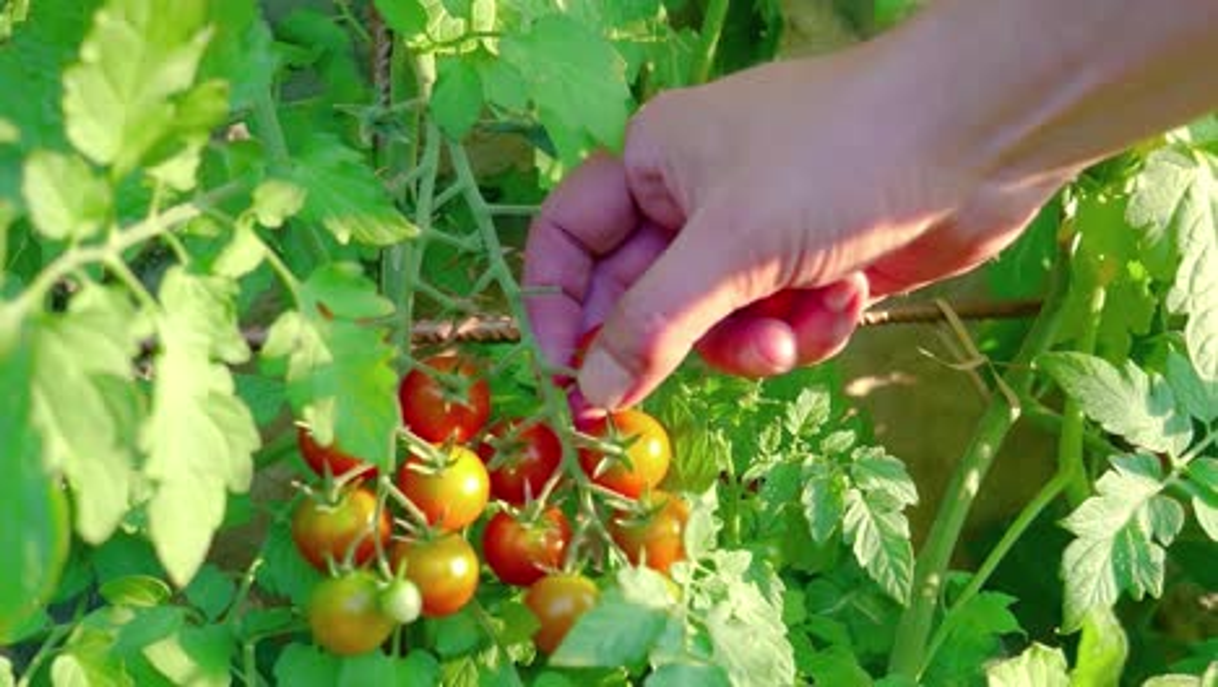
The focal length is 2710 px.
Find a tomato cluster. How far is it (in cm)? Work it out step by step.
Position in the image: (459, 506)
Edge pixels: (297, 547), (667, 469)
Size in the image = √((667 - 297)² + (547 - 469)²) = 378 px
Actual size ≈ 10.2 cm
Depth = focal length · actual size / size in the image = 2710 · 10.2 / 378 = 73.1 cm
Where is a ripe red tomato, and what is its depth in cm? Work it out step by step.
Position in the image: (339, 529)
Edge pixels: (292, 537), (389, 519)
Size in the image = √((389 - 292)² + (537 - 519)²) = 99 px
Actual size ≈ 2.6 cm
Depth = focal length · actual size / size in the image = 2710 · 2.6 / 99 = 71.2 cm
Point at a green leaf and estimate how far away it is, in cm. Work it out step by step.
Position in the image: (196, 420)
Edge pixels: (183, 584), (201, 277)
Size in the image = √((201 - 183)² + (584 - 277)²) = 308 px
Actual size ≈ 6.7 cm
Depth = focal length · actual size / size in the image = 2710 · 6.7 / 308 = 59.0 cm
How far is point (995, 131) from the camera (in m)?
0.703
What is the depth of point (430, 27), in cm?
78.4
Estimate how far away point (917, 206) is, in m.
0.710
